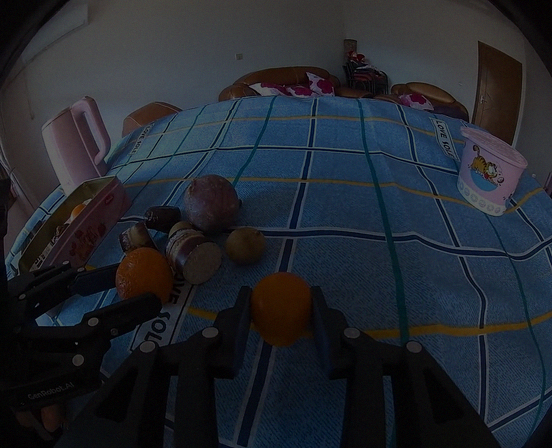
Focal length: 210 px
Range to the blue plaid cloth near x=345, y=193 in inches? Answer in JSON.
{"answer_in": 8}
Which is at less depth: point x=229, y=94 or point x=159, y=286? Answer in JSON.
{"answer": "point x=159, y=286"}
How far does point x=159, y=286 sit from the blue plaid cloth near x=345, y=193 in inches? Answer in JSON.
{"answer_in": 7}
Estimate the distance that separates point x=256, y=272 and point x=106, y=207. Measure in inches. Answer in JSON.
{"answer_in": 8}
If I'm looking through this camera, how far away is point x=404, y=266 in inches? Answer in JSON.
{"answer_in": 5}
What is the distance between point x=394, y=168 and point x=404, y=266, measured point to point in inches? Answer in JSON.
{"answer_in": 6}
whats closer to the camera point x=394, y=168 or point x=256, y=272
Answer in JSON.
{"answer": "point x=256, y=272"}
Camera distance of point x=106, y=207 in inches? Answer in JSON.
{"answer_in": 8}
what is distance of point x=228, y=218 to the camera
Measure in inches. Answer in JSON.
{"answer_in": 6}
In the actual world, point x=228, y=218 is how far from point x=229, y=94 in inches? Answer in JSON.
{"answer_in": 97}
